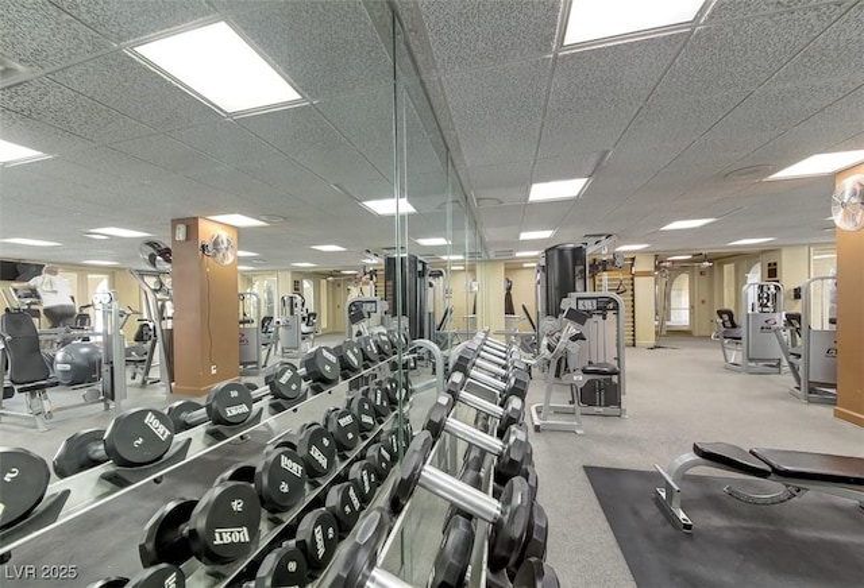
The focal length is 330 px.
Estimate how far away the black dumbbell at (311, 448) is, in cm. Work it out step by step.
Edges: (305, 426), (328, 474)
Physical size ≈ 24.3 cm
Size in pixels = √((328 - 305)² + (474 - 426)²) = 53 px
Distance from the camera = focal length · physical size / size in pixels = 330 · 24.3 / 53 = 151.3 cm
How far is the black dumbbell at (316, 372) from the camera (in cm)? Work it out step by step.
Edges: (319, 345), (319, 391)
Physical size ≈ 25.0 cm
Size in pixels = 391 - 345 = 46 px
Distance from the camera = focal length · physical size / size in pixels = 330 · 25.0 / 46 = 179.3 cm
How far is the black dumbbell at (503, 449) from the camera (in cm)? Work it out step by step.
Edges: (429, 409), (531, 461)
Physical size ≈ 39.2 cm
Size in pixels = √((531 - 429)² + (461 - 409)²) = 114 px
Distance from the camera = focal length · physical size / size in pixels = 330 · 39.2 / 114 = 113.5 cm
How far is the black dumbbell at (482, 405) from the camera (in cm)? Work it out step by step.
Edges: (458, 372), (517, 424)
Physical size ≈ 33.4 cm
Size in pixels = √((517 - 458)² + (424 - 372)²) = 79 px
Distance from the camera = focal length · physical size / size in pixels = 330 · 33.4 / 79 = 139.5 cm
